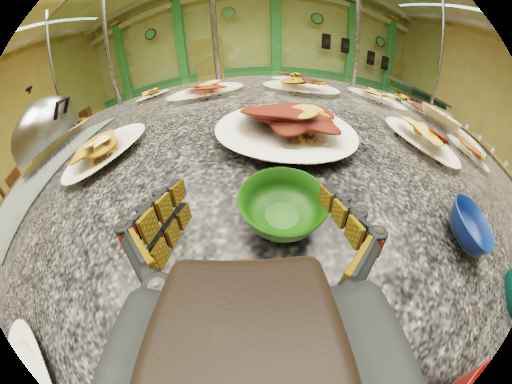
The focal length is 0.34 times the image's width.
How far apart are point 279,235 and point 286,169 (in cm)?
10.5

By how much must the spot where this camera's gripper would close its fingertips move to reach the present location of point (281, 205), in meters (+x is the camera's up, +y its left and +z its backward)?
(-0.015, -0.038, -0.069)

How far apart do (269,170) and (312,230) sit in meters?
0.105

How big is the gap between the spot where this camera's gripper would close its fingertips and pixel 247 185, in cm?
5.3

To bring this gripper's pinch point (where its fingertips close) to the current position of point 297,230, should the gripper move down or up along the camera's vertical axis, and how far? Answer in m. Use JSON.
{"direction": "down", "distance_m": 0.043}

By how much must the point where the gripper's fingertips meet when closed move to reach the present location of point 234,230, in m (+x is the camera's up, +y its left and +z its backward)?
(-0.046, 0.025, -0.050)

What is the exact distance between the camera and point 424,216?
209 mm

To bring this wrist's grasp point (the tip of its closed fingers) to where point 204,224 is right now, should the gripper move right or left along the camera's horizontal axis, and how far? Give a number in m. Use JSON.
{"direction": "left", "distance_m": 0.067}

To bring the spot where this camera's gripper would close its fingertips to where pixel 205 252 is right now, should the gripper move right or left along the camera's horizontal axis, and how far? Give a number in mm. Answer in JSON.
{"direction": "left", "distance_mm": 58}

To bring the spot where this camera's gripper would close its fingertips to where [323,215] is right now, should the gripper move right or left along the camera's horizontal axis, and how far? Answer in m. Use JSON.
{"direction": "right", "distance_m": 0.077}

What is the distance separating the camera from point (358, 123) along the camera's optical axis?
48.6cm

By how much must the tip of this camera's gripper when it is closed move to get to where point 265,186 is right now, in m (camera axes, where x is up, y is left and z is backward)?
(0.011, -0.016, -0.074)

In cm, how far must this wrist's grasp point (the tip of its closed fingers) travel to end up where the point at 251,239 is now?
6.8

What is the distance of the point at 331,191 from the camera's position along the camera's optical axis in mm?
146

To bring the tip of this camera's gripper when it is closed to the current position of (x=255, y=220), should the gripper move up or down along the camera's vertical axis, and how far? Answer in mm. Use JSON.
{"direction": "down", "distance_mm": 32}

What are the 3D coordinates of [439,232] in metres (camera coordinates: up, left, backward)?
(-0.072, -0.326, -0.180)

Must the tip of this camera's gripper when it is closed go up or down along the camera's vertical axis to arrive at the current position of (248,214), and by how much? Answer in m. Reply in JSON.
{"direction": "down", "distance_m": 0.024}

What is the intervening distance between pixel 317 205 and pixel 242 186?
0.322 feet

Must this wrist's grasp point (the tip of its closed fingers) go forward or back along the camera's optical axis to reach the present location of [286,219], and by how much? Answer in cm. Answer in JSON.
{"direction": "forward", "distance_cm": 5.1}

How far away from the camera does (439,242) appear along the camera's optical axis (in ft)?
0.548
